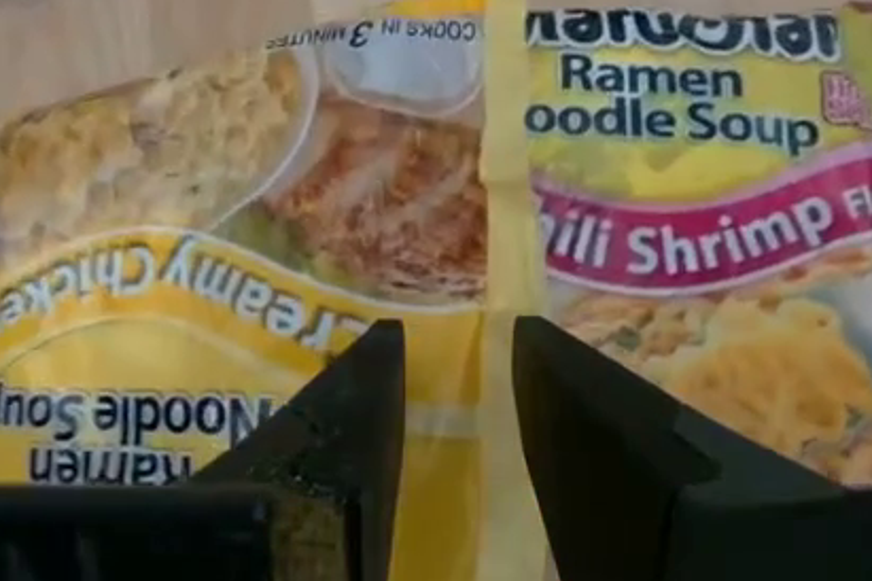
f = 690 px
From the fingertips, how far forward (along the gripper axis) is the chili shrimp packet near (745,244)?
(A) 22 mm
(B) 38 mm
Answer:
(A)
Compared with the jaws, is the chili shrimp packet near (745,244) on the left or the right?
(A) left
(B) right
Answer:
(B)
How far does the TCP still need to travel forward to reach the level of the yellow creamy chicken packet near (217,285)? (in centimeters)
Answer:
1.5 cm
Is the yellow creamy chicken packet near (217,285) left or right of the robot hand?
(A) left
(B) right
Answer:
(A)
